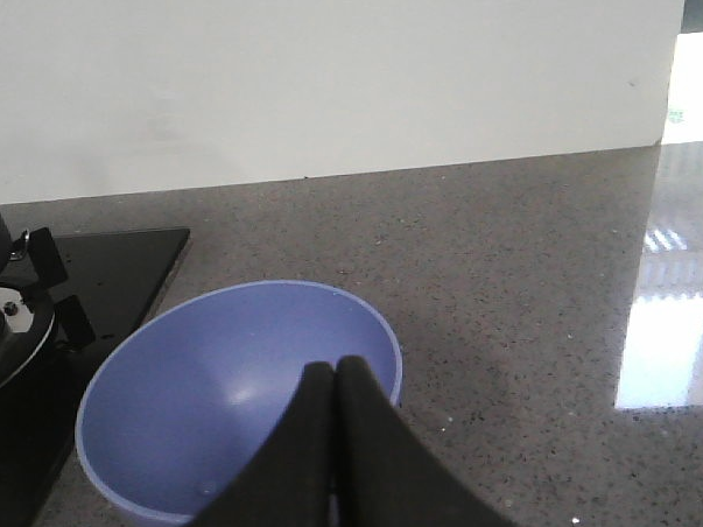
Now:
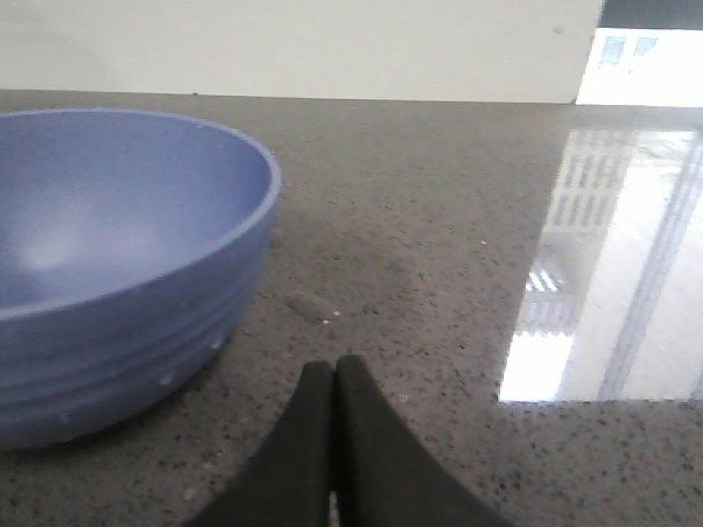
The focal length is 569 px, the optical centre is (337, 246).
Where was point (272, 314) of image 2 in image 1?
hidden
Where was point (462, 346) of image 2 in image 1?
[553, 451]
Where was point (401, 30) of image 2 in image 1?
[483, 101]
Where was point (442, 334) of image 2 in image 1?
[536, 439]
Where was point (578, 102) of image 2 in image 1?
[663, 142]
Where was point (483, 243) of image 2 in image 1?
[569, 336]
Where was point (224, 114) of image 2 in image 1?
[333, 201]
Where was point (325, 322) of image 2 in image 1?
[443, 430]
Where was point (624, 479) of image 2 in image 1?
out of view
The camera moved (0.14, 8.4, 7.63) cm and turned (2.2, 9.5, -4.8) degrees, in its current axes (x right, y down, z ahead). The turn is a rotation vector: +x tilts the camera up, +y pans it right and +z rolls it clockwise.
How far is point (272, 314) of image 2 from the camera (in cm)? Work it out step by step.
Same point in image 1: hidden, so can't triangulate
Estimated depth ~ 24.3 cm
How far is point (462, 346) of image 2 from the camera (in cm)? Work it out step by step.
Same point in image 1: (553, 451)
Lens distortion: small
With the camera's turn undone = (553, 451) rotated by (-2.2, -9.5, 4.8) degrees = (435, 479)
Disparity in y = 479 - 346 = 133 px
Pixels from centre = 479 - 246 = 233 px
Depth = (focal length * move down - pixels from centre * move ahead) / disparity = (569 * 8.4 - 233 * 7.63) / 133 = (4779.6 - 1777.79) / 133 = 3001.81 / 133 = 22.6 cm
